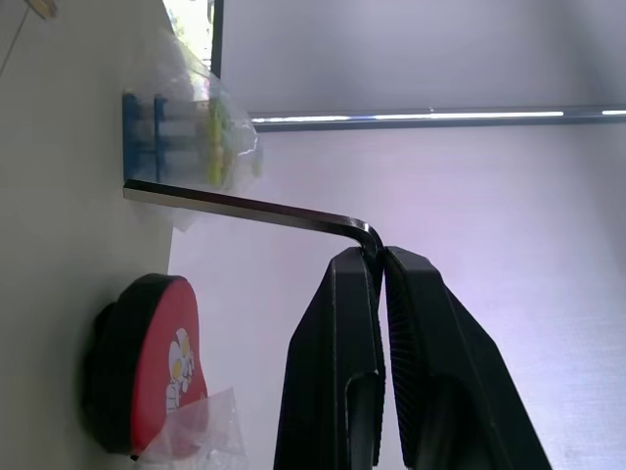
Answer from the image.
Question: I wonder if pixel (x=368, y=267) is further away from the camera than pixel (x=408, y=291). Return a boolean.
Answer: True

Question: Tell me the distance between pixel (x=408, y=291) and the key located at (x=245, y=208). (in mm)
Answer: 50 millimetres.

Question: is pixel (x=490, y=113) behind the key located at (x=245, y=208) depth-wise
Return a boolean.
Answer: True

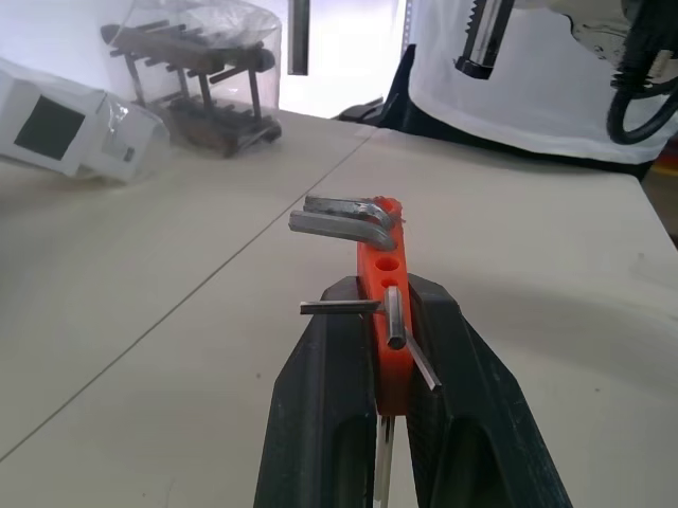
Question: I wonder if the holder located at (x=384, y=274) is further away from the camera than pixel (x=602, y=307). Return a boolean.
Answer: False

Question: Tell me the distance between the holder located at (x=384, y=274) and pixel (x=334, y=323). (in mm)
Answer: 14 millimetres.

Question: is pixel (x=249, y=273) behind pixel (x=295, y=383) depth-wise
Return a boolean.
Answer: True

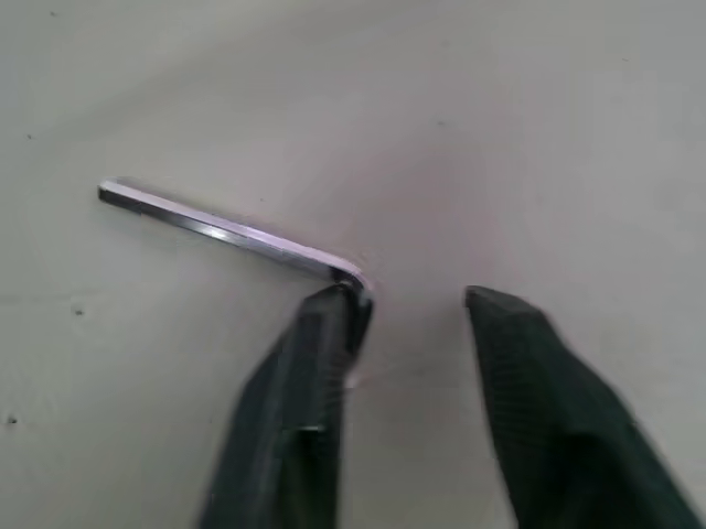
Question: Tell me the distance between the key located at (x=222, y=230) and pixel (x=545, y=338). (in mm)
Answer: 71 millimetres.

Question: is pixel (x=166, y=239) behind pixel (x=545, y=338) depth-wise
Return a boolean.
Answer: True

